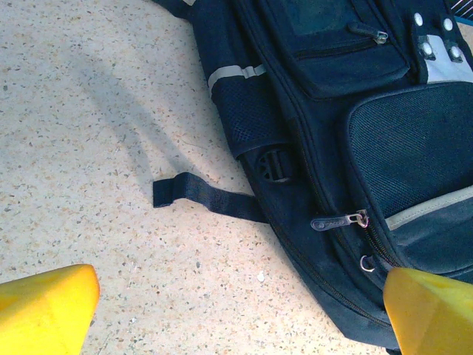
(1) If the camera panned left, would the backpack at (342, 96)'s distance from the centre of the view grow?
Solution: Yes.
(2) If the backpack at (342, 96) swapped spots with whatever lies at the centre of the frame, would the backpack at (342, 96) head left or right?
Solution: Left.
